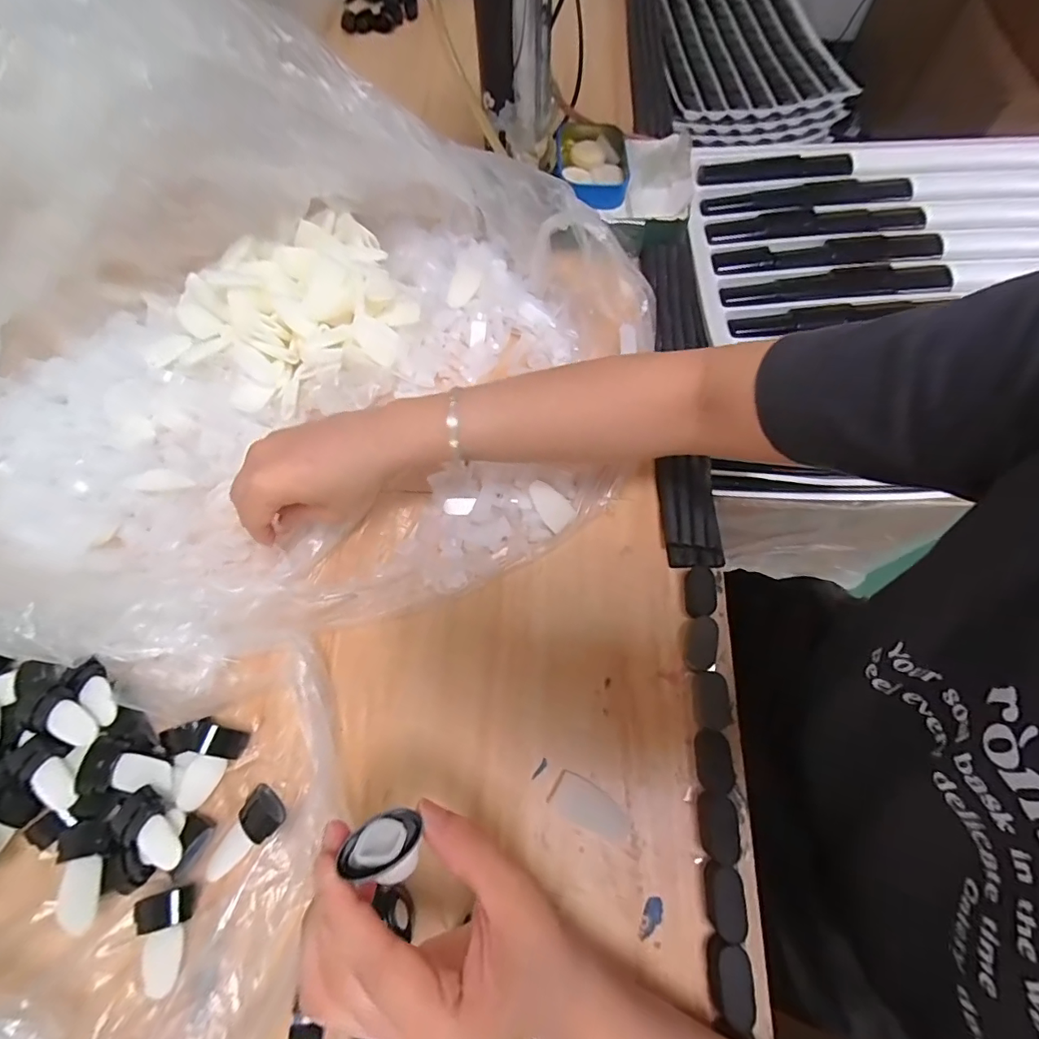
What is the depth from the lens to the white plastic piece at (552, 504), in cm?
38.1
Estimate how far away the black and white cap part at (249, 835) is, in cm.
30.8
